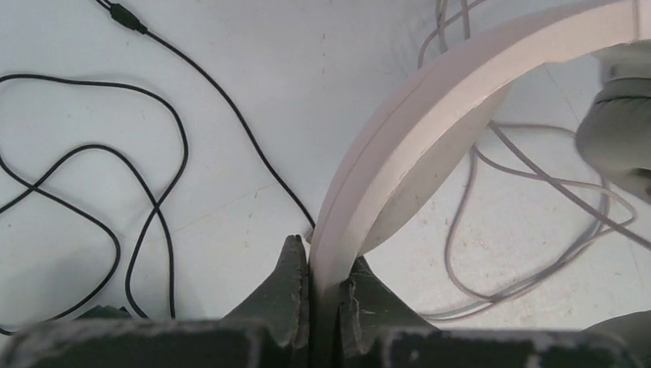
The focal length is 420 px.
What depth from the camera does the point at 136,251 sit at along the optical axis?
0.39 metres

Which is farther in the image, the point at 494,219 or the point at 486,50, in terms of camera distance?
the point at 494,219

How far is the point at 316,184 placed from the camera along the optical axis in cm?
38.4

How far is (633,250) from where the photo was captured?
0.38 metres

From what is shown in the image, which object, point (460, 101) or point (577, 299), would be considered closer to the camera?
point (460, 101)

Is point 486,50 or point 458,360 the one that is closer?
point 458,360

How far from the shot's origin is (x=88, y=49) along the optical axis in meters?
0.39

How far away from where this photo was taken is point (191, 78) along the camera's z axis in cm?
38.8

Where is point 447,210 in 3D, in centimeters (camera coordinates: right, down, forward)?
(11.2, 2.5, 38.3)

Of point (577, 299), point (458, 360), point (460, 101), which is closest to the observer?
point (458, 360)

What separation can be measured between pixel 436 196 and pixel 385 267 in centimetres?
8.0

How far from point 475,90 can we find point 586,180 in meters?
0.35

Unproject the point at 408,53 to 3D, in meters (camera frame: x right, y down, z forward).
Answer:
(0.076, -0.119, 0.385)

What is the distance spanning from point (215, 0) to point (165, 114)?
11.3 cm

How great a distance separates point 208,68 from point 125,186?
13.2 cm

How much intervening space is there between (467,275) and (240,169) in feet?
0.75

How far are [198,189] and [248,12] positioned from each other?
0.550 feet

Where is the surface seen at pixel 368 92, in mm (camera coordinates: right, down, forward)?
(39, -83, 385)

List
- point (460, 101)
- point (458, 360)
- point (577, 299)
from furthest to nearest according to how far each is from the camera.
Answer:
1. point (577, 299)
2. point (460, 101)
3. point (458, 360)

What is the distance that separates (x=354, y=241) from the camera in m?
0.10

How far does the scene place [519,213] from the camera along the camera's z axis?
382 millimetres

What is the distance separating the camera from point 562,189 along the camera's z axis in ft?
1.25

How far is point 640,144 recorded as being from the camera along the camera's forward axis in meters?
0.12
